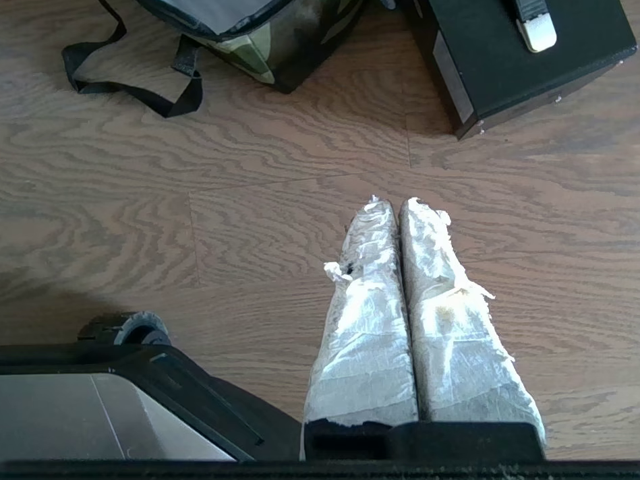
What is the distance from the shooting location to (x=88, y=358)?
1.246 ft

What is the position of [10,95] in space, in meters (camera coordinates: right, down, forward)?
(-0.433, -0.203, 0.636)

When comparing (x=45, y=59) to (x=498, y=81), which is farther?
(x=45, y=59)

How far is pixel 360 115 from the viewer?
1.865ft

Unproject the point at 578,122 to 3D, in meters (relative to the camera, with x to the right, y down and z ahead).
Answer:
(0.339, -0.154, 0.526)

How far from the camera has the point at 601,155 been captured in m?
0.524

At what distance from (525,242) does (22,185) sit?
27.74 inches

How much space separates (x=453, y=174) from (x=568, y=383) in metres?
0.324

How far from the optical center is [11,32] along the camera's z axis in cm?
62.9

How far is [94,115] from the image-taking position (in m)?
0.621

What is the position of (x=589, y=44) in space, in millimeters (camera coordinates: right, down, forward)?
(263, -191, 391)

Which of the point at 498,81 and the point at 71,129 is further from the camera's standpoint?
the point at 71,129

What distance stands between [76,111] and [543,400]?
0.760 m

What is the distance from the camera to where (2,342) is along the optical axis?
662 millimetres

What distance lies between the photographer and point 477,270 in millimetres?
555

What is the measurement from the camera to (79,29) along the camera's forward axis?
24.22 inches

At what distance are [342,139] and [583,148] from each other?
31.8 cm

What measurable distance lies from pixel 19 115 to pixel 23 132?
0.024 m

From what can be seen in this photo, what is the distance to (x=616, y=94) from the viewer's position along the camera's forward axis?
0.518m

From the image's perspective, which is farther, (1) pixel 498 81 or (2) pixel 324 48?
(2) pixel 324 48

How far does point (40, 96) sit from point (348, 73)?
0.435 m
